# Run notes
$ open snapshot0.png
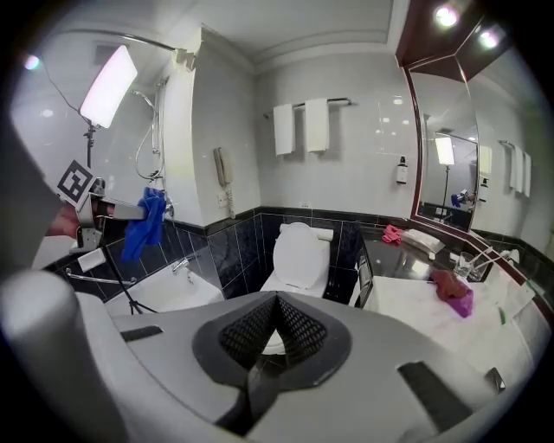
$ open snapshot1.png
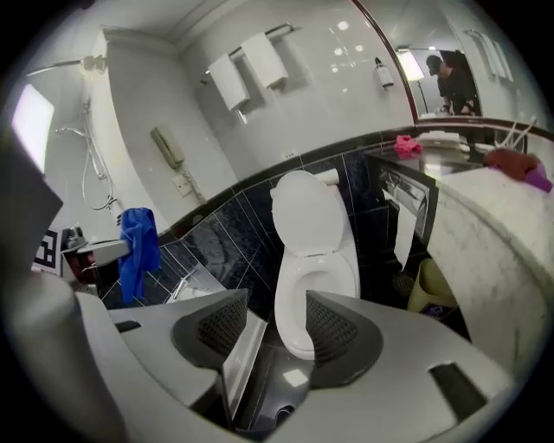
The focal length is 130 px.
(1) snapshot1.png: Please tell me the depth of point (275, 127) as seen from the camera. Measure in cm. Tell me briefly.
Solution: Point (275, 127) sits about 63.5 cm away.
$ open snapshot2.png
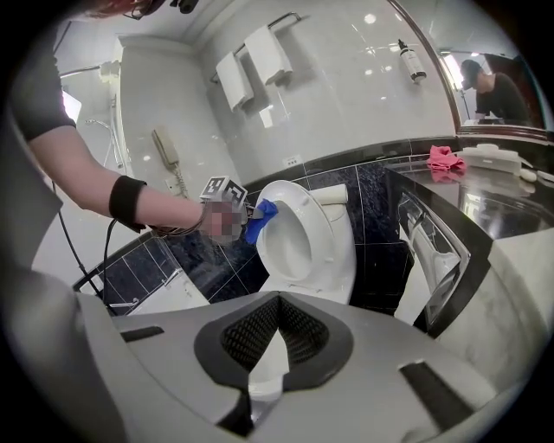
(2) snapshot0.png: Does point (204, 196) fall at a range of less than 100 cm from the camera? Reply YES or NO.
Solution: YES
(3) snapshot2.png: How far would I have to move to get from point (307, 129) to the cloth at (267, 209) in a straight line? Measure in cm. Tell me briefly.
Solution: That's roughly 42.0 cm.
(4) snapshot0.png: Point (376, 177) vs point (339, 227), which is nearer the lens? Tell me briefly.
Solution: Point (376, 177) is nearer the lens.
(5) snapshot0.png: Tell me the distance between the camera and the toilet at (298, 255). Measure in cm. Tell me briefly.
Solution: Depth: 86.0 cm.
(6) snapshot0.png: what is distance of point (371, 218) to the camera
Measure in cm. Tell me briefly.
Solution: Close to 77.8 cm.
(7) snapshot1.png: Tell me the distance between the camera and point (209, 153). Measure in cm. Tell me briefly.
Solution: Estimated at 67.7 cm.
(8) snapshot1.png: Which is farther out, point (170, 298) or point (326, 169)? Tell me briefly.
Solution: My answer is point (170, 298).
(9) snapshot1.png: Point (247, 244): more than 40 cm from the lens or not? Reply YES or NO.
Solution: YES
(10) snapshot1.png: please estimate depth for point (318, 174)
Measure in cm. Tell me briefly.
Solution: Looks like 69.4 cm.
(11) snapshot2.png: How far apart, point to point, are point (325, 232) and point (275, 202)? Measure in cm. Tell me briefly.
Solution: 21.3 cm or so.
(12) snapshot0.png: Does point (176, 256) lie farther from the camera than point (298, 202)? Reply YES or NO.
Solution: YES
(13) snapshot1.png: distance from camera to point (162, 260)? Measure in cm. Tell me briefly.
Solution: Around 73.7 cm.
